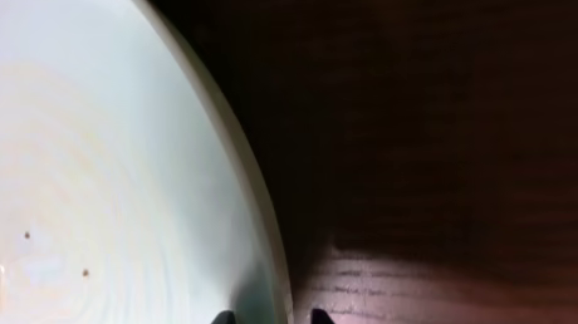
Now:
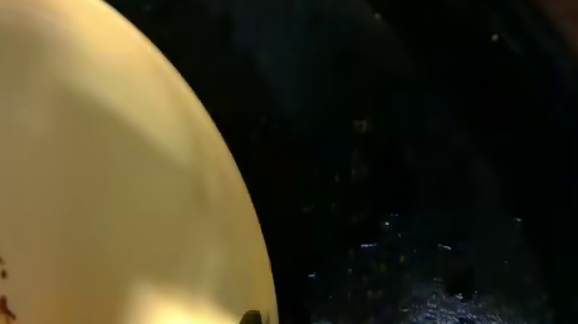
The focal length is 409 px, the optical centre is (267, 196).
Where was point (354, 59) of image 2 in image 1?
out of view
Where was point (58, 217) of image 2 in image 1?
out of view
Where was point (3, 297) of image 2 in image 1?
out of view
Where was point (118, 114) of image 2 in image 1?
out of view
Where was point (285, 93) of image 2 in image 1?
out of view
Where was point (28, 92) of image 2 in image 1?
out of view
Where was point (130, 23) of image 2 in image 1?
out of view
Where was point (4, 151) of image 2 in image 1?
out of view
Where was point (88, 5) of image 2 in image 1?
out of view
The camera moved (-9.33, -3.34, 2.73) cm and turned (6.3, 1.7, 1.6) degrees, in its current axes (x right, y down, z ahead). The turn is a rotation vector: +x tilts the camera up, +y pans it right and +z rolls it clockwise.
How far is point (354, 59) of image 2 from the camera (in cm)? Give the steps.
Same point in image 1: out of view, so can't triangulate
Depth ≈ 9.2 cm
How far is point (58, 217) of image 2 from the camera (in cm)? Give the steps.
Same point in image 1: out of view, so can't triangulate
Depth ≈ 11.7 cm
